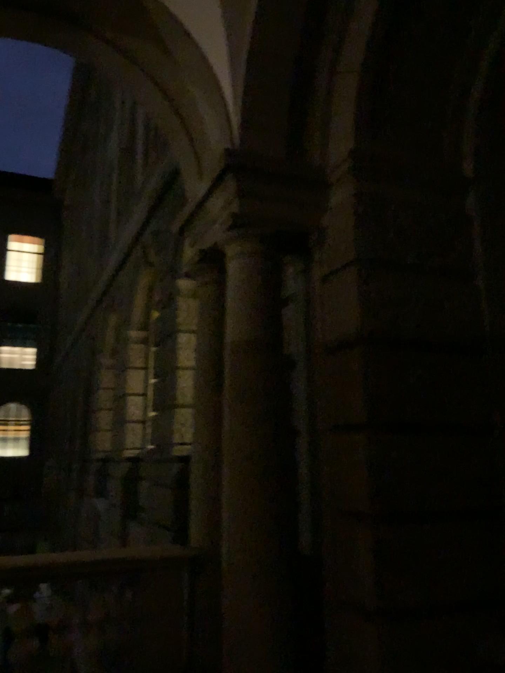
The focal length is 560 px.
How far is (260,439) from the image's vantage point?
3391 mm

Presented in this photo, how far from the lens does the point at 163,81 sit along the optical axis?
14.5ft

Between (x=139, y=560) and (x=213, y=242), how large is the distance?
2.25 metres

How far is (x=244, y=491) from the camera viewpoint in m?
3.31

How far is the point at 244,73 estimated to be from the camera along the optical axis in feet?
12.3

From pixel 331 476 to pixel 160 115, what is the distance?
10.5 feet

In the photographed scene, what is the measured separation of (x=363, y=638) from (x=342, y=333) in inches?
68.3

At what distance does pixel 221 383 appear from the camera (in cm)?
403

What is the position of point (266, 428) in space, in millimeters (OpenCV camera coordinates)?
(86, 604, 3426)

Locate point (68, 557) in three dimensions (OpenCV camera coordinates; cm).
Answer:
(-113, 141, 347)

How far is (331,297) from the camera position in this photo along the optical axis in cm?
369

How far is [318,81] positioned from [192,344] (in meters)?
2.11

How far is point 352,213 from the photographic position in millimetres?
3613

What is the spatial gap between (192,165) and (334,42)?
1.37 m

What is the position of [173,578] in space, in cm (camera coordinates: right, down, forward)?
(-52, 165, 374)

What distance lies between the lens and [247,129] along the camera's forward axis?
149 inches

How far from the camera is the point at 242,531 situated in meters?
3.27
